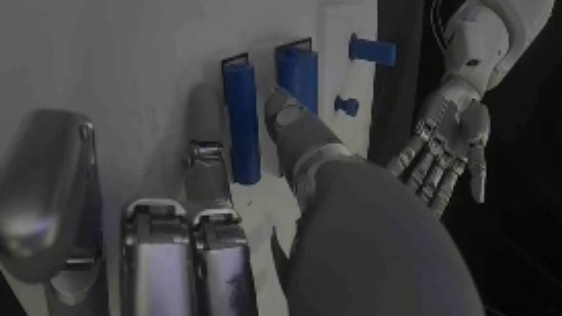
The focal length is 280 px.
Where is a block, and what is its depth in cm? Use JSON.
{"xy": [292, 72], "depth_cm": 16.3}
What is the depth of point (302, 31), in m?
0.202
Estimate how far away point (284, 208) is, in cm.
23.6
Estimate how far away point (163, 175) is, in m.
0.138
